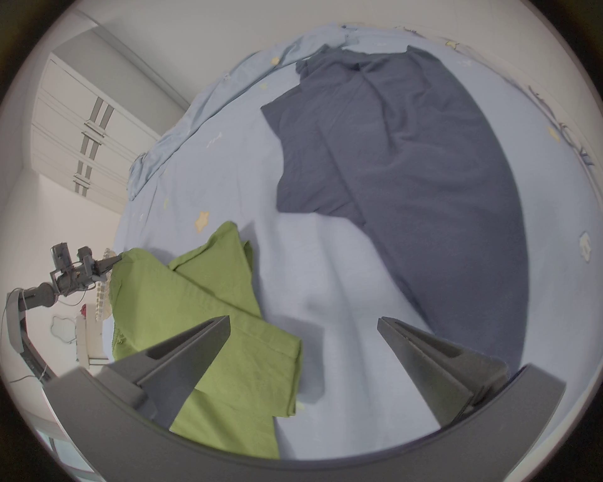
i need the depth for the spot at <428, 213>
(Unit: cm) The depth is 9.4 cm.
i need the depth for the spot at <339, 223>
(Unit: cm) The depth is 13.4 cm.
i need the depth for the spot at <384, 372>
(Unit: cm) The depth is 8.5 cm.
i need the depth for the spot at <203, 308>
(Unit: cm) The depth is 14.9 cm.
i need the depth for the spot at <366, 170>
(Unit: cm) The depth is 12.4 cm.
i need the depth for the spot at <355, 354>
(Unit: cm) The depth is 9.7 cm.
